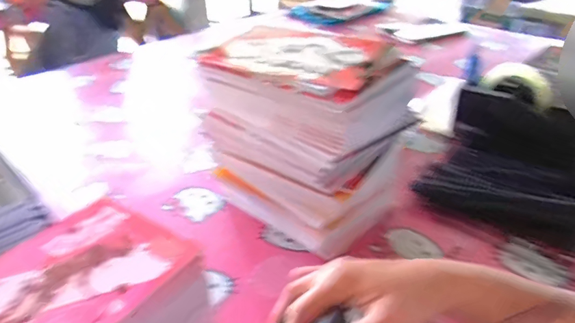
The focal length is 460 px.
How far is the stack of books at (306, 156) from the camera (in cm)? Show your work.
Opposite edges: (322, 33), (323, 259)
Actual span ≈ 27.9 cm
Span in pixels = √((323 − 322)² + (259 − 33)²) = 226 px
Distance from the camera = focal length × actual span ÷ span in pixels = 460 × 27.9 ÷ 226 = 56.8 cm
